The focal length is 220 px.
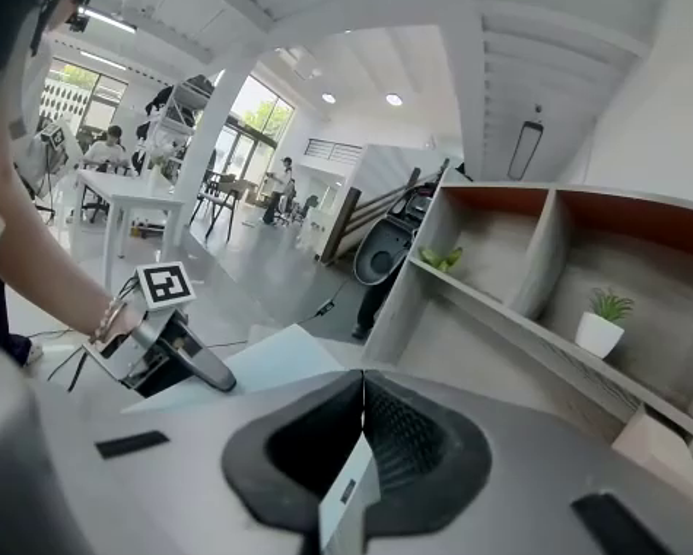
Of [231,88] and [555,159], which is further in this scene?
[231,88]

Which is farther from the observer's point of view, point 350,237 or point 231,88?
point 350,237

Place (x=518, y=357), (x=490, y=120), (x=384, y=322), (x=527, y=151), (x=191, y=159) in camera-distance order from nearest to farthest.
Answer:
(x=518, y=357)
(x=384, y=322)
(x=527, y=151)
(x=490, y=120)
(x=191, y=159)

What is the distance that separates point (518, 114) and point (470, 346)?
2578mm

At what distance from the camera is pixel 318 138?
4.768m

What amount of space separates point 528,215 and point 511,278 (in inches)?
5.89

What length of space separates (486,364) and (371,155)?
3.548 m

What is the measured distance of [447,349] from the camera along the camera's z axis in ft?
1.694

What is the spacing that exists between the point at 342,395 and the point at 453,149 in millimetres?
5948

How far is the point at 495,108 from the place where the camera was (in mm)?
1647

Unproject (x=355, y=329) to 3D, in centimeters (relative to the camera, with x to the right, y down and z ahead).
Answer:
(6.6, 41.1, 172.1)

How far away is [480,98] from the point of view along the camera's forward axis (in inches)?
61.56

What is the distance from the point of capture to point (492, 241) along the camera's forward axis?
18.66 inches

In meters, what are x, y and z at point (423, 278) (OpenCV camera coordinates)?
(0.218, 0.003, 0.595)

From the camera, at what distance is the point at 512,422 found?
0.175 ft

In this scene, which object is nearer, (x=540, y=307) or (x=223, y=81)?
(x=540, y=307)

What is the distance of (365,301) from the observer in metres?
1.652

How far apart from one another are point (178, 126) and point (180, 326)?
3.308 metres

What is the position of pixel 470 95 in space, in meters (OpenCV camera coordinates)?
(1.176, -1.765, 1.539)

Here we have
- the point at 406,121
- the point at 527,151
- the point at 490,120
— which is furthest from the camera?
the point at 406,121

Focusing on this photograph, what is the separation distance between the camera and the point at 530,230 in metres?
0.382

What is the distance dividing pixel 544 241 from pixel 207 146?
3.131m

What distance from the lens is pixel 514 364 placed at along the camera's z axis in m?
0.347
